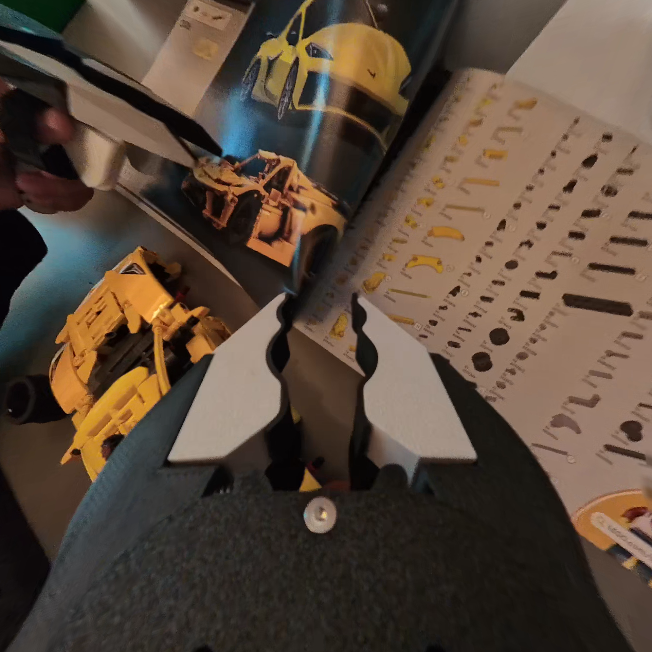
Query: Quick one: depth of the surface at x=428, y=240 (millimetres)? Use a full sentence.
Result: The z-distance from the camera to the surface at x=428, y=240 is 169 mm.
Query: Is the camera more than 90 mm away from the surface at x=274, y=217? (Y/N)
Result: Y.
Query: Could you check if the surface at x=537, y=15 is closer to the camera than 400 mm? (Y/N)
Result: Y.
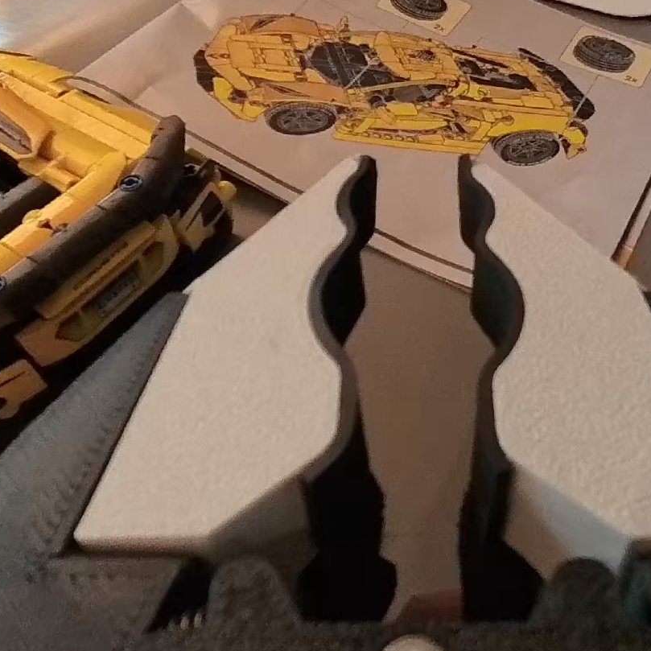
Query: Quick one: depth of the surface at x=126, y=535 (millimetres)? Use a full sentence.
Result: The z-distance from the camera to the surface at x=126, y=535 is 71 mm.
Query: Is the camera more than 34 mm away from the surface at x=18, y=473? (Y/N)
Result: Y.
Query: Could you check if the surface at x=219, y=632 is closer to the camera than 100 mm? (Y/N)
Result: Y.
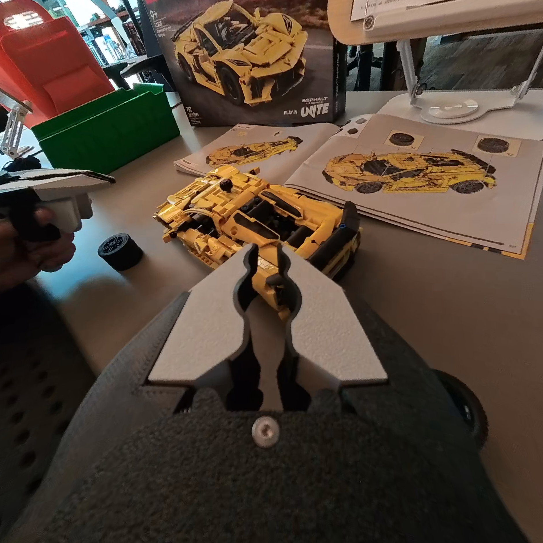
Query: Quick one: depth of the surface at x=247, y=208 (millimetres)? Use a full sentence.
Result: The z-distance from the camera to the surface at x=247, y=208 is 221 mm.
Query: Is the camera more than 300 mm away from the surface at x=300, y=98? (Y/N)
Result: Y.
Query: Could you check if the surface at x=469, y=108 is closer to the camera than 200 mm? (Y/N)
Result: N.
